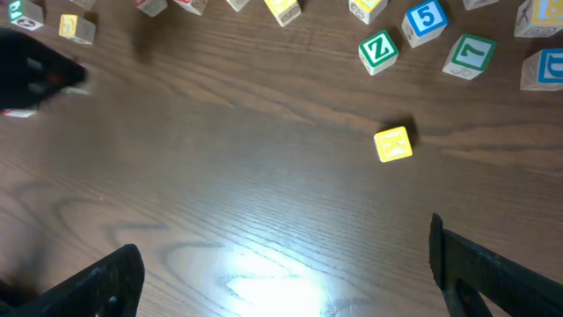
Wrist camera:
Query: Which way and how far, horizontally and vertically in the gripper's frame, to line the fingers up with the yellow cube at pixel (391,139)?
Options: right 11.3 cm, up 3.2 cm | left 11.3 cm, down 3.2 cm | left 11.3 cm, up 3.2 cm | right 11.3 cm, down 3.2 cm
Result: right 11.3 cm, down 3.2 cm
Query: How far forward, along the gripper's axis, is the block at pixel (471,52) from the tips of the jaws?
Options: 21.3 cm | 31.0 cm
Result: 21.3 cm
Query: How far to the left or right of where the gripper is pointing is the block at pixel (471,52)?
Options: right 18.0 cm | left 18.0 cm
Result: right 18.0 cm
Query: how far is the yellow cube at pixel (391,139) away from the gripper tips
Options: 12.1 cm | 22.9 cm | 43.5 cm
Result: 22.9 cm
